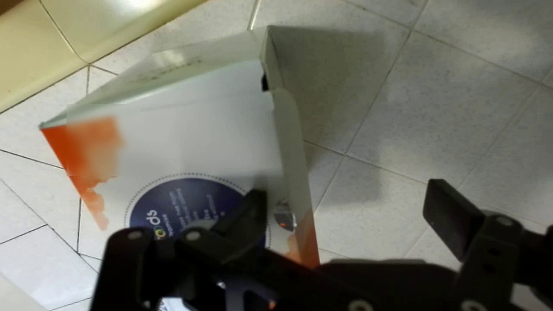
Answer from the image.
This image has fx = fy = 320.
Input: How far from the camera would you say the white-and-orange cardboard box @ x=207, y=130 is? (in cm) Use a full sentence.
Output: Measured from the camera, the white-and-orange cardboard box @ x=207, y=130 is 13.3 cm away.
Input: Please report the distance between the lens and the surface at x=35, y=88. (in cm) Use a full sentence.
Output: From the lens, the surface at x=35, y=88 is about 25.2 cm away.
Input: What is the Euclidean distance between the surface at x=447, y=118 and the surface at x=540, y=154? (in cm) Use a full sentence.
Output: The actual distance between the surface at x=447, y=118 and the surface at x=540, y=154 is close to 9.0 cm.
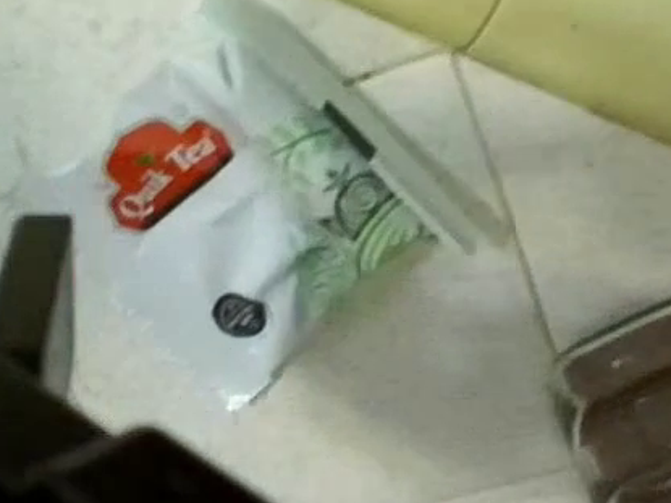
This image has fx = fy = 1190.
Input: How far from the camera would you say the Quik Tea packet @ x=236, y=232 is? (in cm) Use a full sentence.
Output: Measured from the camera, the Quik Tea packet @ x=236, y=232 is 25.7 cm away.
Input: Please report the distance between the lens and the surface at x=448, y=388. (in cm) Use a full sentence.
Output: From the lens, the surface at x=448, y=388 is about 28.3 cm away.
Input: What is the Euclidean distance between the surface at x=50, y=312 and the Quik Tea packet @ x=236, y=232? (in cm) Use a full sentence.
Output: The actual distance between the surface at x=50, y=312 and the Quik Tea packet @ x=236, y=232 is close to 12.9 cm.
